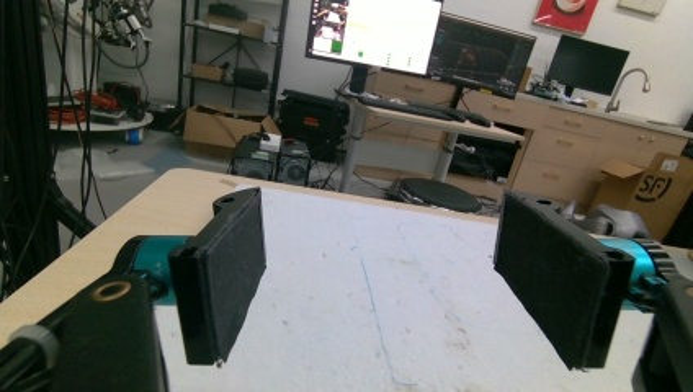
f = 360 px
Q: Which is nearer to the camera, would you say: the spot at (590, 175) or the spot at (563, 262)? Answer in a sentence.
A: The nearer one is the spot at (563, 262).
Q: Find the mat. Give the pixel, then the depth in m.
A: (376, 325), 0.22 m
